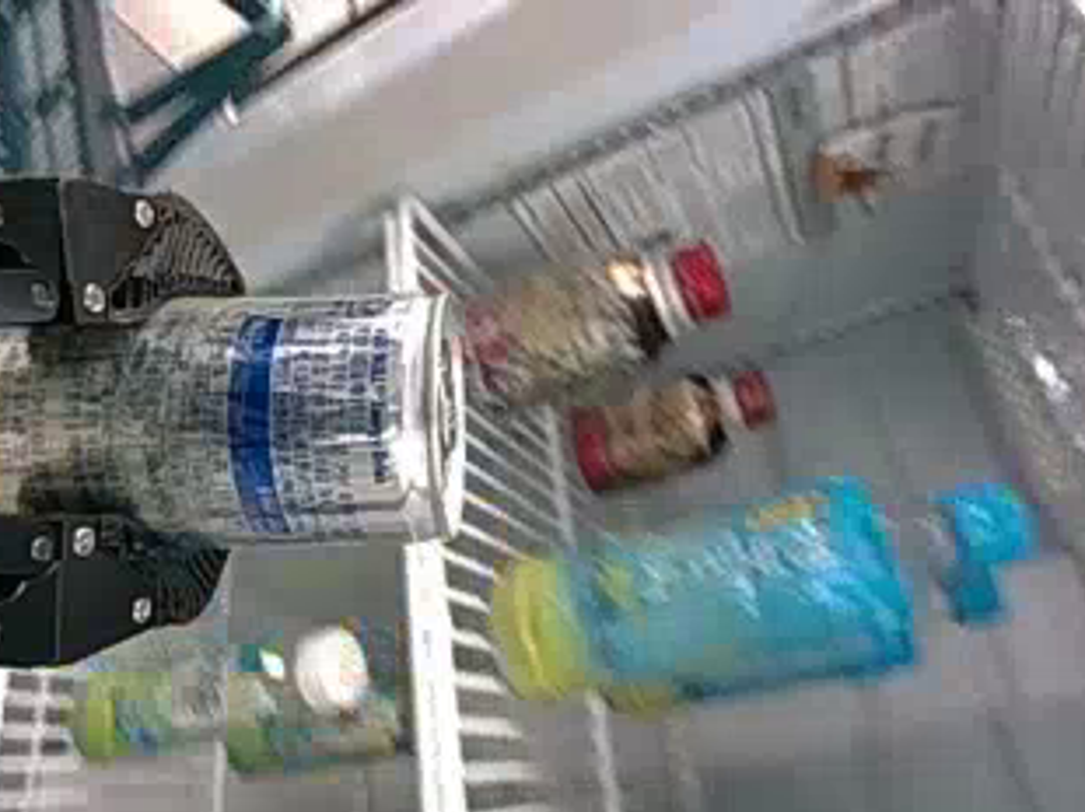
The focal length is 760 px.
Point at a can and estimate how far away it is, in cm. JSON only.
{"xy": [250, 421], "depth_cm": 14.3}
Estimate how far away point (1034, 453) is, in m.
0.499
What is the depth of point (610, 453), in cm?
49.1
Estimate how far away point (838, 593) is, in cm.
27.3
